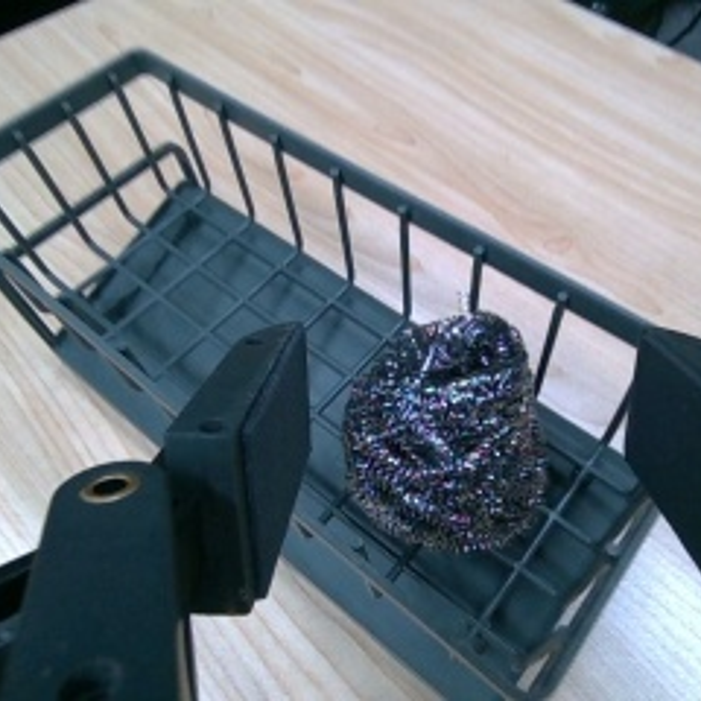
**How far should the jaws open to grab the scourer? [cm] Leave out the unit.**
4.8

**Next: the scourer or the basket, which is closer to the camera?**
scourer

